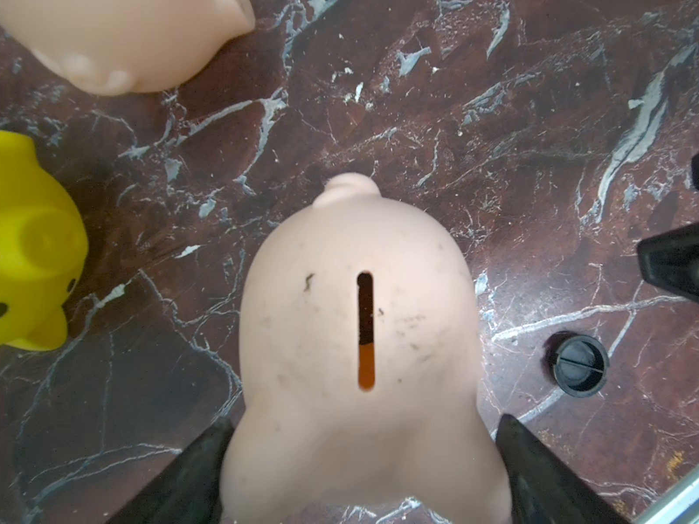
How far in front of the tool tip does the pale pink piggy bank near (x=121, y=46) sit along the gripper's pointing direction, ignoring sideways offset?
(1) 4.8 cm
(2) 9.0 cm
-> 2
The yellow piggy bank near (x=16, y=241) is how far from the camera?
(1) 12.2 cm
(2) 18.5 cm
-> 1
How much do the fingers need to go left or right to get in line with the yellow piggy bank near (x=16, y=241)?
(1) 14.4 cm to the right
(2) 14.4 cm to the left
-> 2
In this camera frame, is the yellow piggy bank near (x=16, y=241) above or below where the gripper is pointing, i.e. should it move up or down?
(1) down
(2) up
-> 2
Please give the horizontal and the vertical move that line up the jaws with the pale pink piggy bank near (x=121, y=46).
(1) 10.4 cm to the left and 10.8 cm down
(2) 10.4 cm to the right and 10.8 cm up
(3) 10.4 cm to the left and 10.8 cm up
(4) 10.4 cm to the right and 10.8 cm down
-> 3
